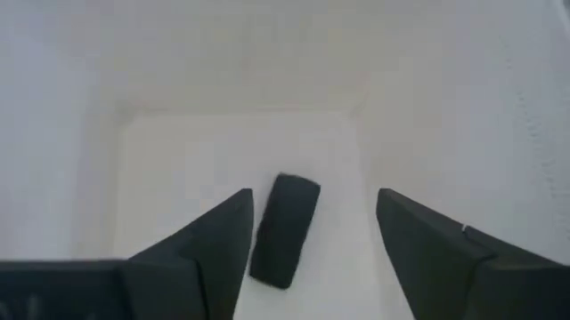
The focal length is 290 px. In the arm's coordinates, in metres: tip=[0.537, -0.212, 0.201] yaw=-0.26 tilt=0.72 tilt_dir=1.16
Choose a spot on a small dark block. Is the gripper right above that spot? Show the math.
Small dark block: pixel (285, 228)
Spot straight below the gripper: (272, 242)
Offset right in the picture ≈ 0.011 m
Offset up in the picture ≈ 0.013 m
Picture right, in the arm's axes = (cos(yaw), sin(yaw)) = (cos(-0.26), sin(-0.26)) = (0.966, -0.257)
Picture up, in the arm's axes = (-sin(yaw), cos(yaw)) = (0.257, 0.966)
Move = offset right * picture right + offset up * picture up = 0.011 * (0.966, -0.257) + 0.013 * (0.257, 0.966) = (0.014, 0.010) m
Goal = tip + move = (0.537, -0.212) + (0.014, 0.010) = (0.551, -0.202) m
Length of the move = sqrt(0.014^2 + 0.010^2) = 0.017 m
Lined up (within 0.02 m)? 0.017 < 0.02, so yes
